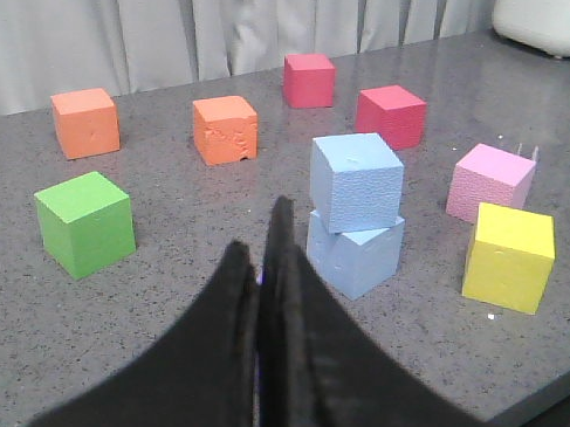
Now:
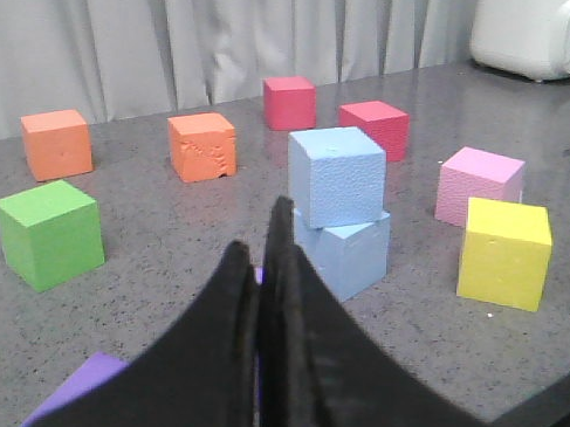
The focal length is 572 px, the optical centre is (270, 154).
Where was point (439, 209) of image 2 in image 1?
[450, 204]
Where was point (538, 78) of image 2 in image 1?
[558, 55]
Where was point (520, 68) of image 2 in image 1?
[540, 44]
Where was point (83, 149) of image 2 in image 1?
[111, 129]
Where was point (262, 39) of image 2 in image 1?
[284, 10]
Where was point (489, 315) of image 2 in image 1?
[490, 317]
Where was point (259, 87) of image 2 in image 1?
[279, 61]
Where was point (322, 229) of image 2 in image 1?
[340, 234]
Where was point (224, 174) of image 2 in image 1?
[245, 158]
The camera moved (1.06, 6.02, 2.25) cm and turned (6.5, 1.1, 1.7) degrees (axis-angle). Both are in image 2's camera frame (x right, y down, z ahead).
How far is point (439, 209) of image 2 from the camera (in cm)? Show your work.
Match in image 1: (450, 204)
Lens distortion: small
Without the rotation = (450, 204) rotated by (-6.5, -1.1, -1.7) degrees = (443, 265)
Parallax in y = 265 − 209 = 56 px
Pixels from centre = 265 − 154 = 111 px
Depth = (focal length × move down − pixels from centre × move ahead) / parallax = (572 × 6.02 − 111 × 2.25) / 56 = (3443.44 − 249.75) / 56 = 3193.69 / 56 = 57.0 cm
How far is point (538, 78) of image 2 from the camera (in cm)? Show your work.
Match in image 1: (558, 55)
Lens distortion: small
Without the rotation = (558, 55) rotated by (-6.5, -1.1, -1.7) degrees = (539, 113)
Parallax in y = 113 − 78 = 35 px
Pixels from centre = 113 − 154 = -41 px
Depth = (focal length × move down − pixels from centre × move ahead) / parallax = (572 × 6.02 − (-41) × 2.25) / 35 = (3443.44 − (-92.25)) / 35 = 3535.69 / 35 = 101.0 cm
